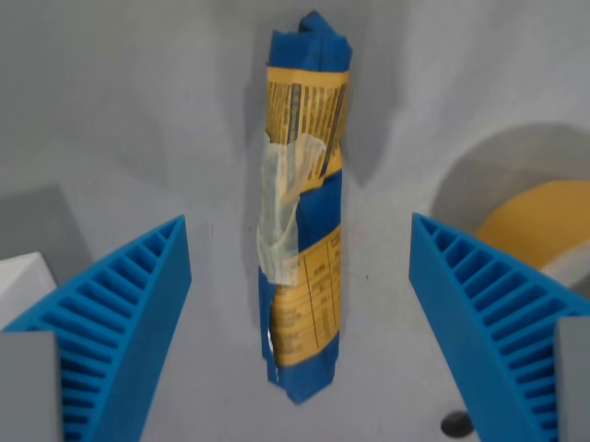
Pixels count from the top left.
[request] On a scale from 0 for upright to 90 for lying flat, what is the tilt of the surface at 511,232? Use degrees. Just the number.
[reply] 3
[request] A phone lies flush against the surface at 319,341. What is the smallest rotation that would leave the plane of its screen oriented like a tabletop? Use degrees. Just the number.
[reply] 44
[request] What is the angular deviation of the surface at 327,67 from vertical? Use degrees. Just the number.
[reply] 81
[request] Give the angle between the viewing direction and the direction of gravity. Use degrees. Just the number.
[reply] 22
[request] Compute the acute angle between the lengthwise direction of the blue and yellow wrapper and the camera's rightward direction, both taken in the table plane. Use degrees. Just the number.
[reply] 89
